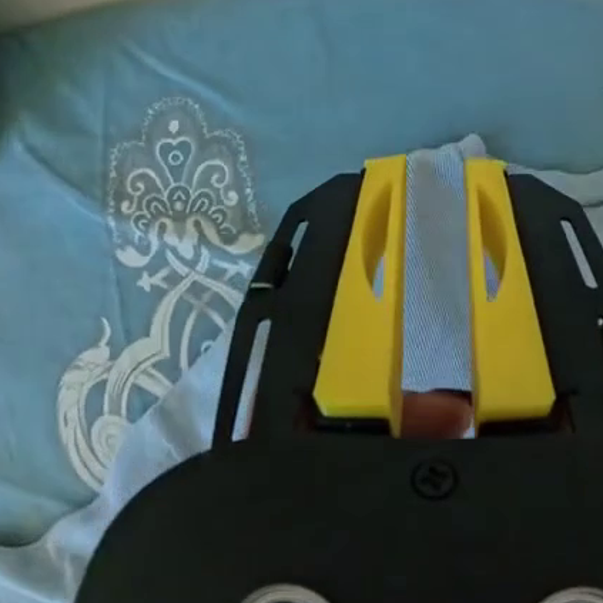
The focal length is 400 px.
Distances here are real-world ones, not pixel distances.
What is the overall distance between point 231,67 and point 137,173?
108 mm

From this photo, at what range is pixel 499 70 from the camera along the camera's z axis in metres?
0.267

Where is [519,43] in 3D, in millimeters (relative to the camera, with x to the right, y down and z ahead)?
(189, -229, 267)

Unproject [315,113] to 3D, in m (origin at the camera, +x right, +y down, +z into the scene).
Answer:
(0.005, -0.136, 0.274)

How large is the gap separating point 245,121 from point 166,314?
0.475 feet

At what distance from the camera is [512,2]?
272 millimetres

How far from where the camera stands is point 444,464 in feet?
0.184

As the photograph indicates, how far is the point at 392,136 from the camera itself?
26.8 centimetres

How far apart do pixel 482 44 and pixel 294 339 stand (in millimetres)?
332

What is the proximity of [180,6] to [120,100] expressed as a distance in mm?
104

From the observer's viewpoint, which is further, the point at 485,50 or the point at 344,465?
the point at 485,50

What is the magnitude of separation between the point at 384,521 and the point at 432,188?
0.780 ft

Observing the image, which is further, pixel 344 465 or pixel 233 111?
pixel 233 111

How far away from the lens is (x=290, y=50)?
280 mm

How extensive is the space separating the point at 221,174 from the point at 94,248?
0.106 meters

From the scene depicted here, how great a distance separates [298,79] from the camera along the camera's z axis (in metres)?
0.277

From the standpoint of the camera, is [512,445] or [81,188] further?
[81,188]

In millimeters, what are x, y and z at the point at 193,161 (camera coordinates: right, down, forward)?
(-81, -93, 276)

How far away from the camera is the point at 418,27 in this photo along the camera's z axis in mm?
275

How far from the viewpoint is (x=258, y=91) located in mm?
278

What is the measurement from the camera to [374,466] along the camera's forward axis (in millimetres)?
59
